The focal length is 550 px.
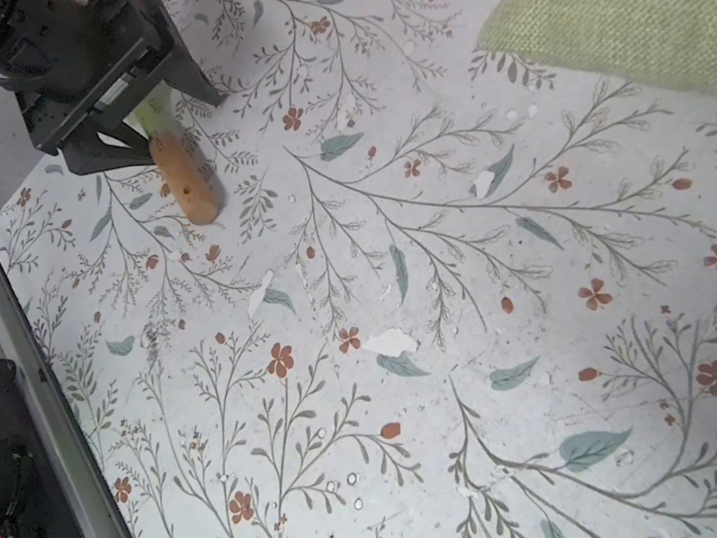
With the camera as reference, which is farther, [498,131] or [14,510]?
[14,510]

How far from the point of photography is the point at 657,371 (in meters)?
0.236

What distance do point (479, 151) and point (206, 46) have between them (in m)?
0.278

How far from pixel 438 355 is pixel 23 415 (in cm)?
31.0

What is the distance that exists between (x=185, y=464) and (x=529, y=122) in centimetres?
27.8

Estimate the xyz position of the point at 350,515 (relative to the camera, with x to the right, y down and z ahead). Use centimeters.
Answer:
(-0.3, 11.7, 27.9)

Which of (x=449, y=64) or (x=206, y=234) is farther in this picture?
(x=206, y=234)

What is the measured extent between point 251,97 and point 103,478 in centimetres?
27.1

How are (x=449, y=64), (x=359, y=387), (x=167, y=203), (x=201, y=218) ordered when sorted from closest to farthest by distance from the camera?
(x=359, y=387) → (x=449, y=64) → (x=201, y=218) → (x=167, y=203)

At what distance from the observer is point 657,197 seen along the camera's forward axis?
0.261 metres

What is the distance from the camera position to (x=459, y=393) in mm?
274

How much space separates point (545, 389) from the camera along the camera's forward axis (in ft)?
0.839

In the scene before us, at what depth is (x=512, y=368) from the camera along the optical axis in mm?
266

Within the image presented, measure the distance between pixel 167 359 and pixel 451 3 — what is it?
0.962 ft

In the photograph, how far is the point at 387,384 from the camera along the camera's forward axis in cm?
29.4

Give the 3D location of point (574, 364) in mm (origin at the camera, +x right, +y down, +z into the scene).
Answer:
(102, 42, 253)

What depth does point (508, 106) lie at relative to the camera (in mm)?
318

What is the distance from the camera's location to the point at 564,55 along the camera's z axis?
231 mm

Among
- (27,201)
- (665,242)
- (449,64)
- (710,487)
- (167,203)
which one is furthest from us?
(27,201)

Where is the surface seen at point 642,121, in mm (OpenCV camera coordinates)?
(148, -72, 277)

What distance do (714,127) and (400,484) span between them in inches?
8.86

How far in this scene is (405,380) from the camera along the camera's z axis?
0.290 metres

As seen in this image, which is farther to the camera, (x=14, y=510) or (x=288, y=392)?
(x=14, y=510)
